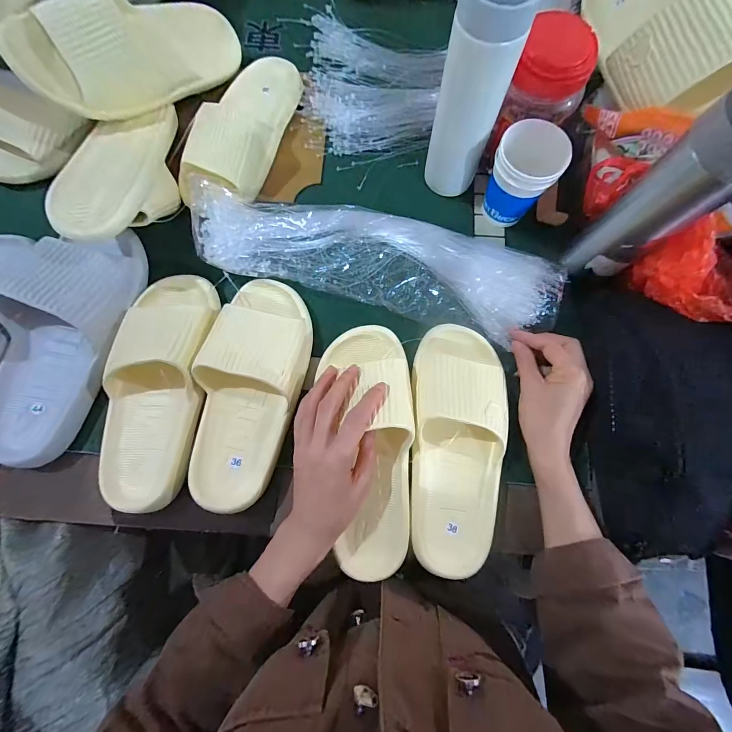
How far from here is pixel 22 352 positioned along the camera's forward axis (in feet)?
1.298

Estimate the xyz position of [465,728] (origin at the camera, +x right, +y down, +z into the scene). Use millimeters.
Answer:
(60, 217, 217)

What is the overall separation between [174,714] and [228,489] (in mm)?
160

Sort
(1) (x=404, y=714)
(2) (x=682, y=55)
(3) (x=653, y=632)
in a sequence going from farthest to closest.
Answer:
(2) (x=682, y=55)
(3) (x=653, y=632)
(1) (x=404, y=714)

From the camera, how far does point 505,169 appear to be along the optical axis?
0.362 metres

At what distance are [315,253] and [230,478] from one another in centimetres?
26.5

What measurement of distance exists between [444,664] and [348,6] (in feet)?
2.645

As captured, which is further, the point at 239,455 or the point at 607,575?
the point at 239,455

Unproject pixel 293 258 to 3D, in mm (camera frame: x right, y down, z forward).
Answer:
(-86, -128, 409)

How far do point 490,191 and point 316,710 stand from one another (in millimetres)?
496

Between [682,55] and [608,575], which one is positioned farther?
[682,55]

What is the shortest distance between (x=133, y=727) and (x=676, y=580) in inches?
53.86

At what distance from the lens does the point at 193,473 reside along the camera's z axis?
353 millimetres

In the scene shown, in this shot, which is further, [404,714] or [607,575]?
[607,575]

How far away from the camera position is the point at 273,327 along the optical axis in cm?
38.4

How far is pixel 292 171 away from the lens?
464mm

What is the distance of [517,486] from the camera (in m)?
0.375

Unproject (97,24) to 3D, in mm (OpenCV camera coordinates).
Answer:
(-282, -360, 360)

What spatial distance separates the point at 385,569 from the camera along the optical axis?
344 millimetres

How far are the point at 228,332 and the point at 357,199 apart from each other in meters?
0.241

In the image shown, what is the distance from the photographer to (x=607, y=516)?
363mm

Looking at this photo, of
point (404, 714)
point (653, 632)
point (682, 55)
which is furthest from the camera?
point (682, 55)

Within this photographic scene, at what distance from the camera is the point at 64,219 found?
0.359 meters
